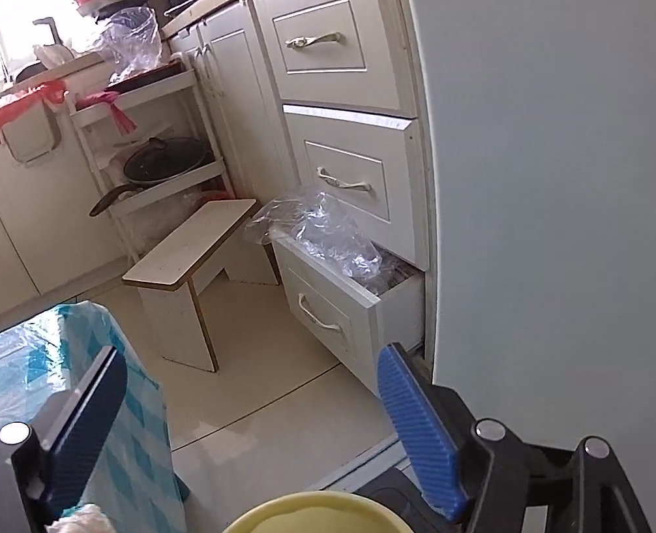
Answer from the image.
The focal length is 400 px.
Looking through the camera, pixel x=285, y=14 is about 53.3 centimeters away.
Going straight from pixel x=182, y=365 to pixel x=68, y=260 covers 63.7 centimeters.
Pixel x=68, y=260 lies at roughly 116.2 centimeters from the camera.
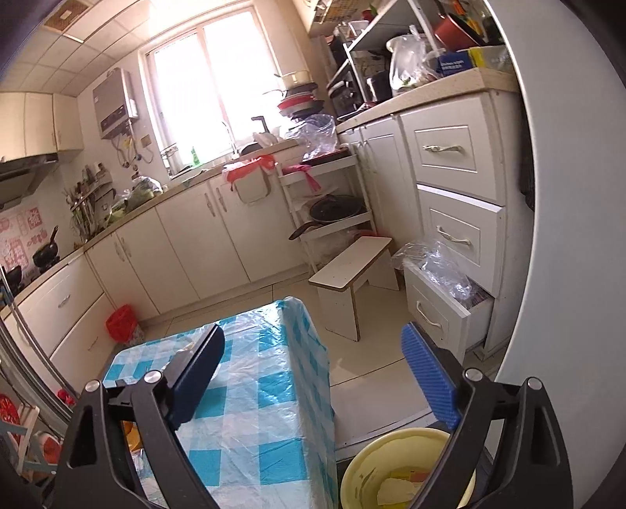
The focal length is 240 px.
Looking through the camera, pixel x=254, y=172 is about 107.0 centimeters away.
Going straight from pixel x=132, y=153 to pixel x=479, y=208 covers 220.7 centimeters.
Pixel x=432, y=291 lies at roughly 58.6 centimeters from the camera.
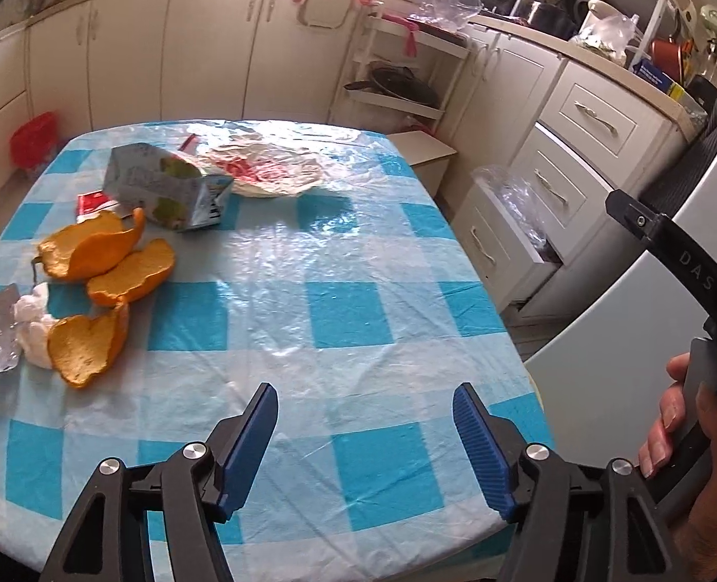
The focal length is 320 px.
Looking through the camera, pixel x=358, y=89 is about 93.8 centimeters away.
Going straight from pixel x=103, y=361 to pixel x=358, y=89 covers 109.7 centimeters.
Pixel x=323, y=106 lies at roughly 116.9 centimeters from the camera.
